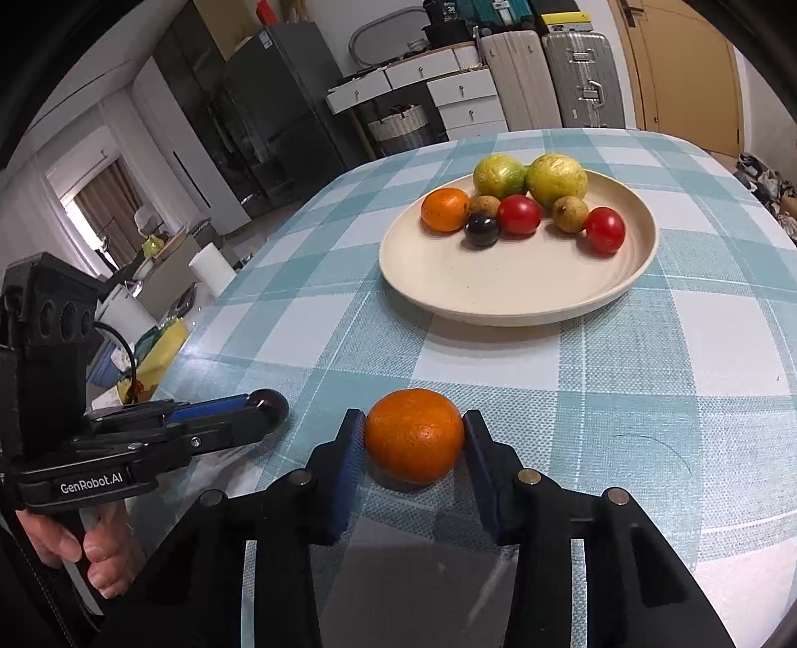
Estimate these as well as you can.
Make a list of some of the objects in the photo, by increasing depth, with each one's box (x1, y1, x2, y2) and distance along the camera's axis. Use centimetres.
1. red cherry tomato: [585, 207, 626, 253]; 15.0 cm
2. beige plate: [379, 170, 659, 326]; 17.1 cm
3. yellow-green passion fruit: [526, 153, 588, 209]; 17.9 cm
4. red cherry tomato: [496, 195, 542, 235]; 18.9 cm
5. dark round fruit: [464, 211, 500, 248]; 19.7 cm
6. yellow-green passion fruit: [473, 154, 526, 200]; 20.2 cm
7. white drawer cabinet: [326, 69, 391, 114]; 121.3 cm
8. white drawer cabinet: [439, 97, 505, 130]; 121.8 cm
9. white drawer cabinet: [447, 120, 508, 141]; 129.9 cm
10. wicker basket: [368, 106, 434, 156]; 142.5 cm

